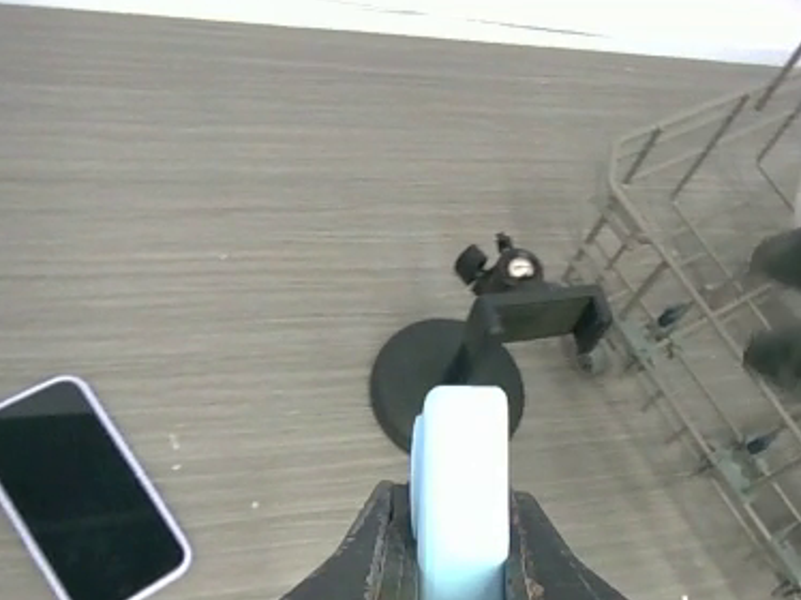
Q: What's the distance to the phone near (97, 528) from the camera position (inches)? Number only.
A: 19.8
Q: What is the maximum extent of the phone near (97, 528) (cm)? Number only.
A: 15.1
